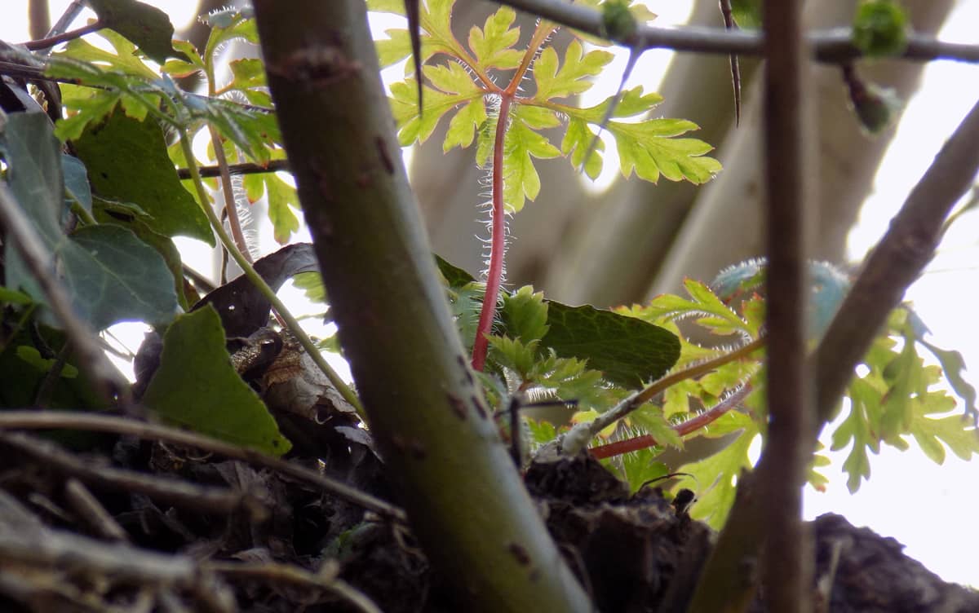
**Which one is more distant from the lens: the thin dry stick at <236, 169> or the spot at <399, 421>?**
thin dry stick at <236, 169>

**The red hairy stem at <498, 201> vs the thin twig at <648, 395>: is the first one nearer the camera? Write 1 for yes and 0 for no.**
0

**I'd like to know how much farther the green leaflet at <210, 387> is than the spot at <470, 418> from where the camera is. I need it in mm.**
30

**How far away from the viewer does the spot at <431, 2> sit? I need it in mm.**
278

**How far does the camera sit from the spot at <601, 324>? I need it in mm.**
251

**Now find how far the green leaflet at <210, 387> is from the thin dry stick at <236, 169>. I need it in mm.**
85

